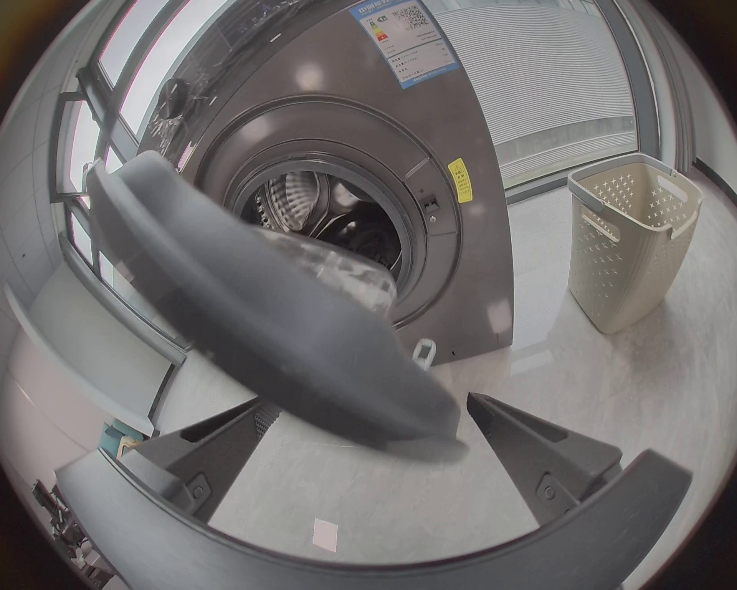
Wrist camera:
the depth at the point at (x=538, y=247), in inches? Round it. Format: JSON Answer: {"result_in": 24}
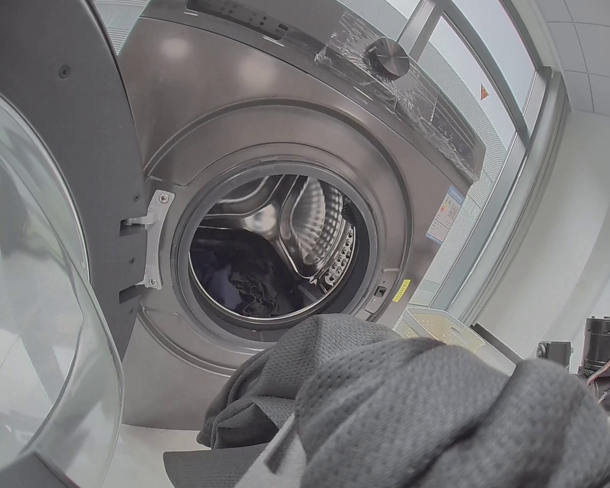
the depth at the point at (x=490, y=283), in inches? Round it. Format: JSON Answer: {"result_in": 63}
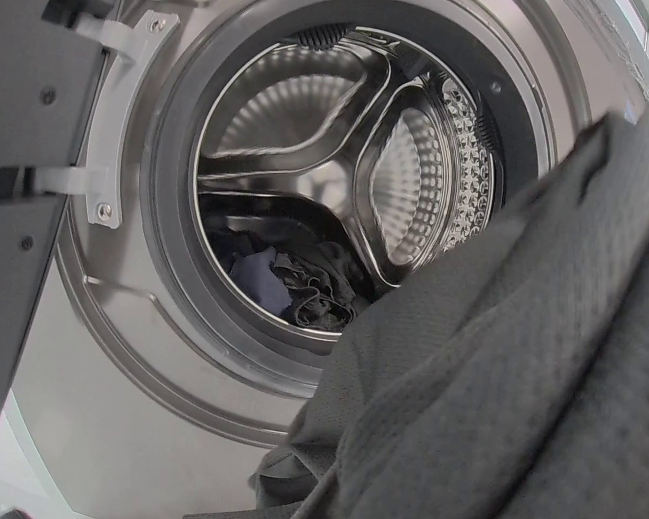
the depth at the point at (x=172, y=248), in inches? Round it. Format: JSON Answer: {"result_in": 7}
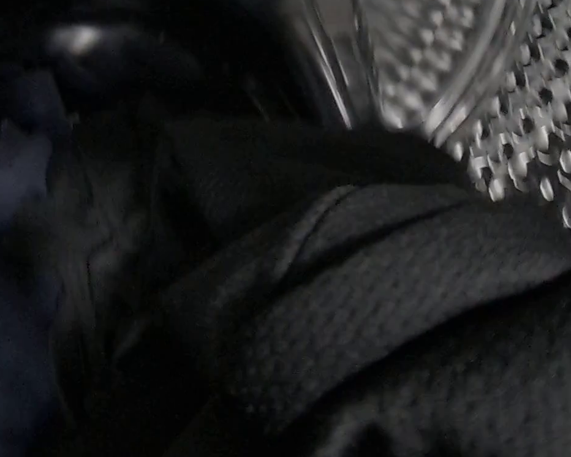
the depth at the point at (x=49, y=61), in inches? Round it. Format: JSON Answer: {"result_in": 6}
